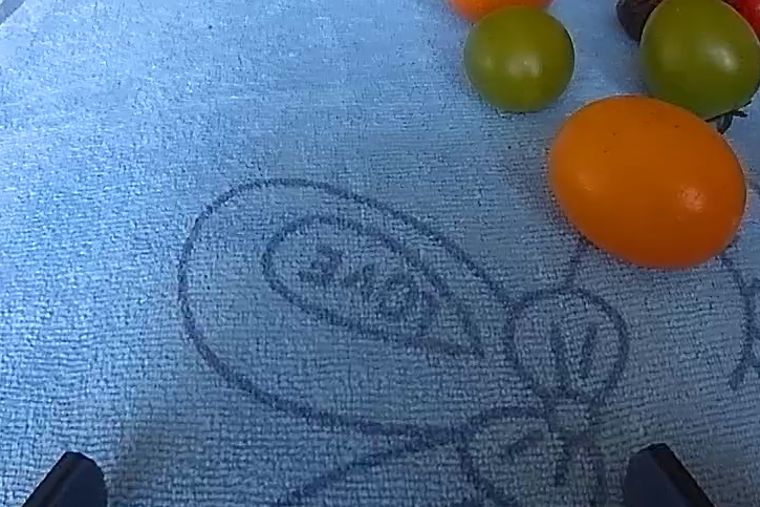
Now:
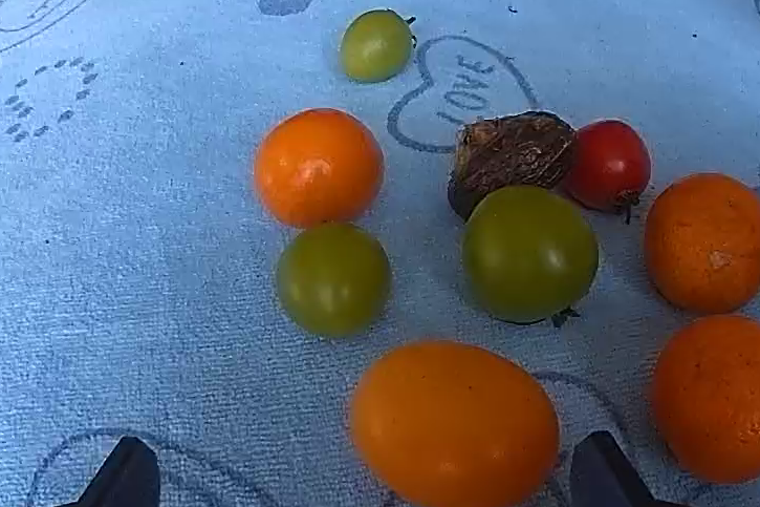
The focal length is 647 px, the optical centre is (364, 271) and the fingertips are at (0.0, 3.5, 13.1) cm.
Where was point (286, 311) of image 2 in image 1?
[469, 86]
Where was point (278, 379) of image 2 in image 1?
[460, 144]
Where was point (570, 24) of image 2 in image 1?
out of view
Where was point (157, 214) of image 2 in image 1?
[328, 8]
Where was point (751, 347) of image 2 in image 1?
out of view
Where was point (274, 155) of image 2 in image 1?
out of view
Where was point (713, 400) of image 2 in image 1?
out of view
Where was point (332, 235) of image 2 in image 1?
[524, 13]
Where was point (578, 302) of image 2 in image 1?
[745, 105]
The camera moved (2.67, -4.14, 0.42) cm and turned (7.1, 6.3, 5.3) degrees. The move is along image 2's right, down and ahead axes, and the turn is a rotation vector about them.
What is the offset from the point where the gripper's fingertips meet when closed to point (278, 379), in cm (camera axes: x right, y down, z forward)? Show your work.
Match in image 1: (460, 144)
Lens distortion: small
Corrected for the turn = (460, 144) rotated by (-7.1, -6.3, -5.3) degrees = (379, 222)
Parallax in y = 222 - 379 = -157 px
Pixels from centre = 222 - 271 = -49 px
Depth = (focal length * move down - pixels from centre * move ahead) / parallax = (647 * (-4.14) - (-49) * 0.42) / (-157) = (-2678.58 - (-20.58)) / (-157) = -2658 / (-157) = 16.9 cm
Right of the camera = (x - centre x) * depth / focal length = (278 - 364) * 16.9 / 647 = -2.2 cm
Down from the camera = (y - centre y) * depth / focal length = (379 - 271) * 16.9 / 647 = 2.8 cm
Offset = (right, down, depth) - fingertips = (-2.2, 2.8, 16.9) - (0.0, 3.5, 13.1) = (-2.2, -0.7, 3.8) cm
Would closing now pinch that exact spot? no
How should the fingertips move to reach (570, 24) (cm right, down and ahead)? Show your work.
Match in image 1: out of view, so can't triangulate
Estimated depth ~ 27.4 cm
Right of the camera ~ 9.6 cm
Down from the camera ~ -11.4 cm
Offset = (right, down, depth) - fingertips = (9.6, -11.4, 27.4) - (0.0, 3.5, 13.1) = (9.6, -14.9, 14.3) cm
Would closing now pinch that exact spot? no
